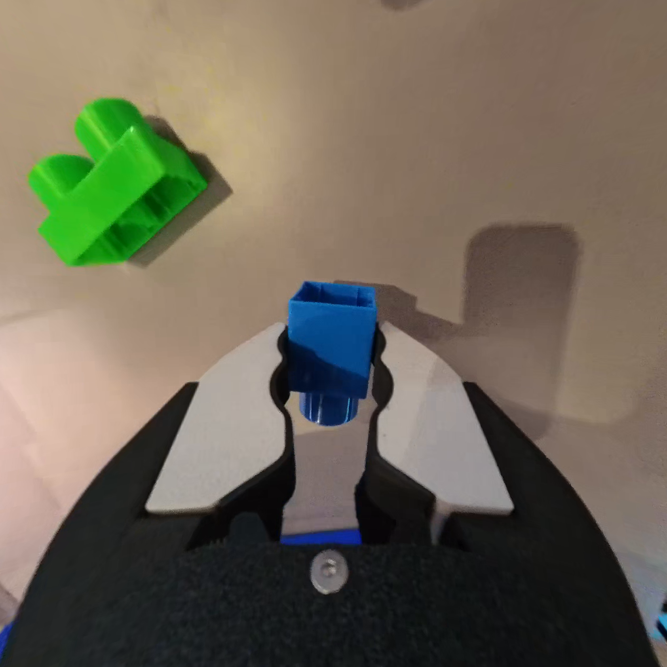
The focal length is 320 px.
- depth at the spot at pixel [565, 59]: 5.1 inches
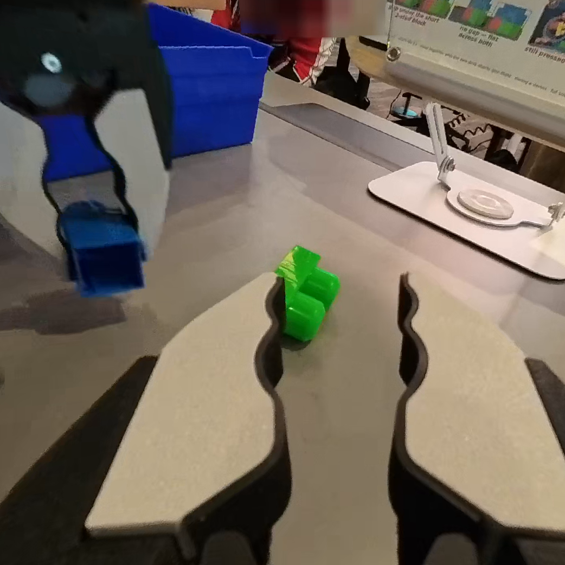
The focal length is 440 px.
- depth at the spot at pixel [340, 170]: 20.0 inches
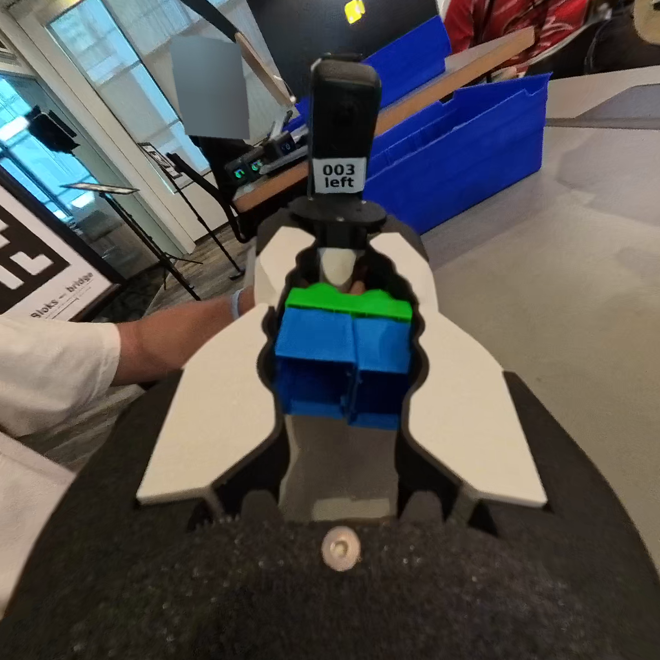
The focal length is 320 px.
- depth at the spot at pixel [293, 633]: 1.6 inches
